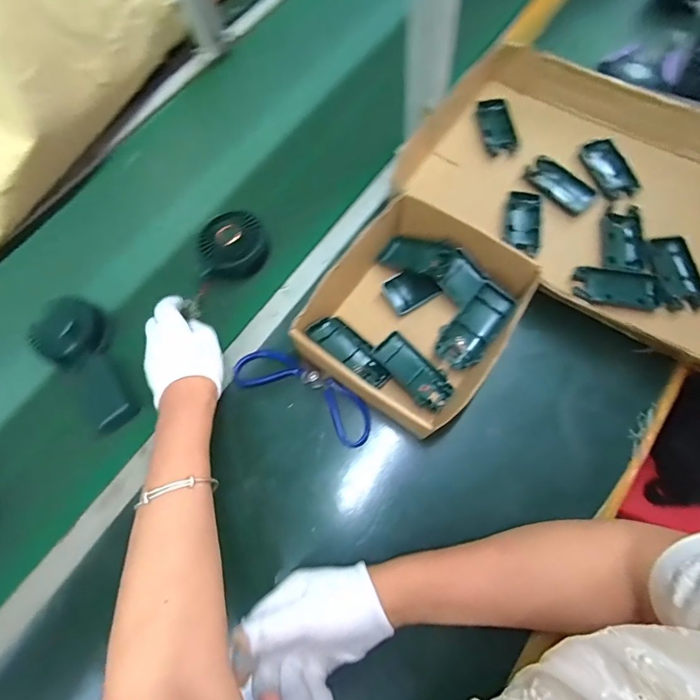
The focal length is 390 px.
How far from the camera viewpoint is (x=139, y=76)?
2.046ft

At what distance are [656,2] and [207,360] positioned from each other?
859 mm

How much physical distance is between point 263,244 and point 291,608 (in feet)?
1.294

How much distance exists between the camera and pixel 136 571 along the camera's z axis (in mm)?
285

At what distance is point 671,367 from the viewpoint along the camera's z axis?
0.427 metres

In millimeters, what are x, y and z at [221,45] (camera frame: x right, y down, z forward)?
(-223, -527, 677)

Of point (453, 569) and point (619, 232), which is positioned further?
point (619, 232)

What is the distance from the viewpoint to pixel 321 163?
584 millimetres

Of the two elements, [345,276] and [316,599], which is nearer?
[316,599]

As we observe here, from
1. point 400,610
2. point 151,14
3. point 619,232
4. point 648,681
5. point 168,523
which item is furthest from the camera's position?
point 151,14

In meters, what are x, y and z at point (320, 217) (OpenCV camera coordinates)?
(-0.046, -0.208, 0.614)

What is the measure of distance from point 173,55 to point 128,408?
24.06 inches

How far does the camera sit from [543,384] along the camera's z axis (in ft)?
1.419

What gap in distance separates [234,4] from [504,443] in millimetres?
865

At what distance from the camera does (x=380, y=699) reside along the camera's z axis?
348 millimetres

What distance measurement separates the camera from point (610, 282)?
45.1cm

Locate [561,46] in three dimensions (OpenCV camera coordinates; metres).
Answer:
(0.434, -0.623, 0.804)

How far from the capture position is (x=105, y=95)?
58.6cm

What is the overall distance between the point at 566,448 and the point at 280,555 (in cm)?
31.5

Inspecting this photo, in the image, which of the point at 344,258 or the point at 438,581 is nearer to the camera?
the point at 438,581

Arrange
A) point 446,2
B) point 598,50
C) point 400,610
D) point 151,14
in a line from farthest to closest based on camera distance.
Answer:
point 598,50, point 151,14, point 446,2, point 400,610

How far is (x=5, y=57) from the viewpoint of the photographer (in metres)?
0.518

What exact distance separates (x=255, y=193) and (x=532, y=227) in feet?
1.315
